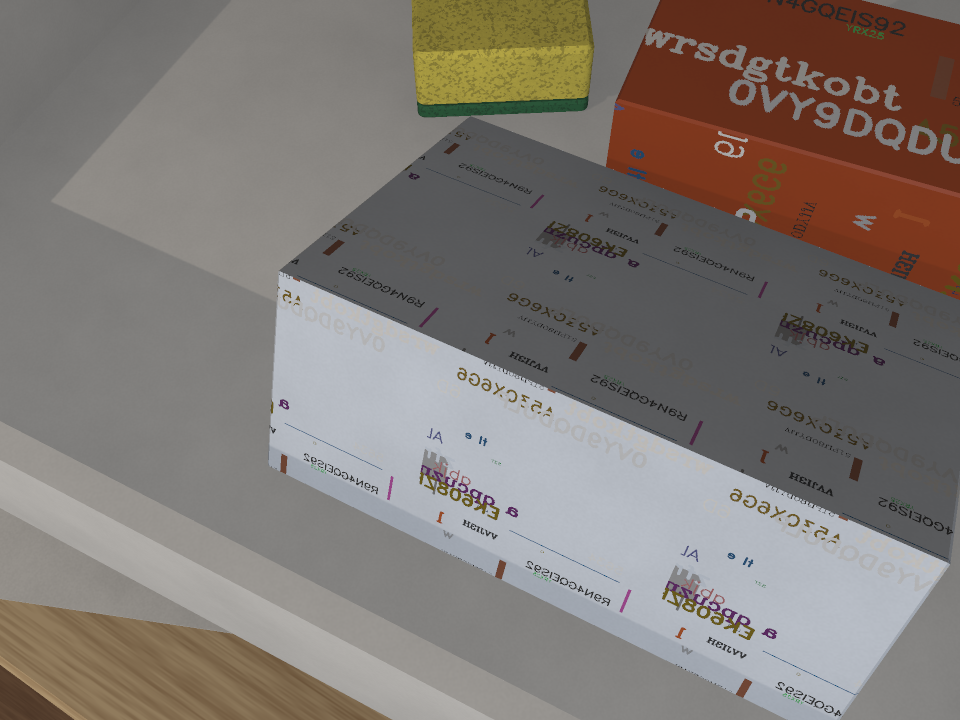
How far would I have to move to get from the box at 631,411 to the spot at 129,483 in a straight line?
176 millimeters
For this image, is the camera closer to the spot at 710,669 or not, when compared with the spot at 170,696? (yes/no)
Yes
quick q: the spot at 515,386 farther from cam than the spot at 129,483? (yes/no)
No
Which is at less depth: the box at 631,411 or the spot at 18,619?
The box at 631,411
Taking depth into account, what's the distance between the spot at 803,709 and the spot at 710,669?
23 millimeters
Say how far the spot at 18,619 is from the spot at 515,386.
178 millimeters
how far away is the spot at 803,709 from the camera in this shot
244 millimeters
